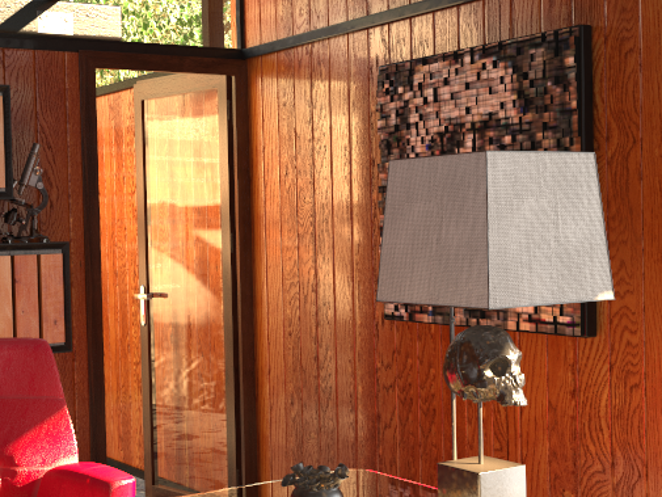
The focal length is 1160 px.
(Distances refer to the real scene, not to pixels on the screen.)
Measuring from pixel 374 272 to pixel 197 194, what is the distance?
116 cm

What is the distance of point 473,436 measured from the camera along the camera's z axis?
3755 mm

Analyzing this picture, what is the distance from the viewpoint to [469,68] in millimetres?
3622

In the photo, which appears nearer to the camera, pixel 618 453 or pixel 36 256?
pixel 618 453

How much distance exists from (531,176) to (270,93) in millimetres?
2683

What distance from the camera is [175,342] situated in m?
5.14

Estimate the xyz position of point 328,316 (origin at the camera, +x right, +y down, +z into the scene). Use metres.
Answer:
(-0.01, 0.26, 4.39)

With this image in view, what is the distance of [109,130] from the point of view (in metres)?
5.92

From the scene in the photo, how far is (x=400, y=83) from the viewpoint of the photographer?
3896mm

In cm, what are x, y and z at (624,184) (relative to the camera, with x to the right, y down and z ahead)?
(80, -18, 323)

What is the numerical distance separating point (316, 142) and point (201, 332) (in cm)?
109

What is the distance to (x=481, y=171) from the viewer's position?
6.72ft

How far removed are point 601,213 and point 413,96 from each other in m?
1.71

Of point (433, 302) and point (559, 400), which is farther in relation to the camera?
point (559, 400)

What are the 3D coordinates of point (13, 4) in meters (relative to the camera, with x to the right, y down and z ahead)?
(-1.17, -0.90, 4.25)

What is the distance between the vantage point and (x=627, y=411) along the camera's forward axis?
3.25 metres

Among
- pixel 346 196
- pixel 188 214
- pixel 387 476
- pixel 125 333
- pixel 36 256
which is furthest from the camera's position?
pixel 125 333

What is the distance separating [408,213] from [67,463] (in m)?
1.32

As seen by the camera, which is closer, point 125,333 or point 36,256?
point 36,256

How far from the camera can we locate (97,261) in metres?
4.42

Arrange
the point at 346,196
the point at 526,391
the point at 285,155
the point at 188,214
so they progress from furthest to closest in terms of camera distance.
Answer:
the point at 188,214 → the point at 285,155 → the point at 346,196 → the point at 526,391

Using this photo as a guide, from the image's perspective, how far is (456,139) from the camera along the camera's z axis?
3682 millimetres

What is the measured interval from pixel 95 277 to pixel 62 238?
7.9 inches
